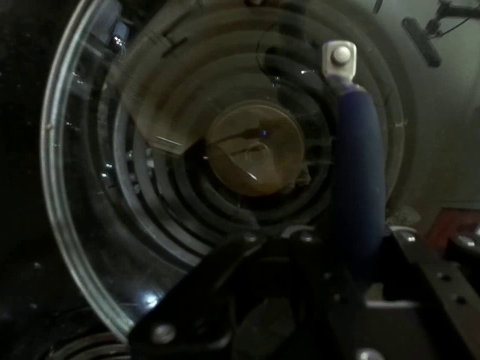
> Is the lid or the dark blue handle the nearer one?
dark blue handle
> Not the length, the width: how wide is the dark blue handle in inches?
0.6
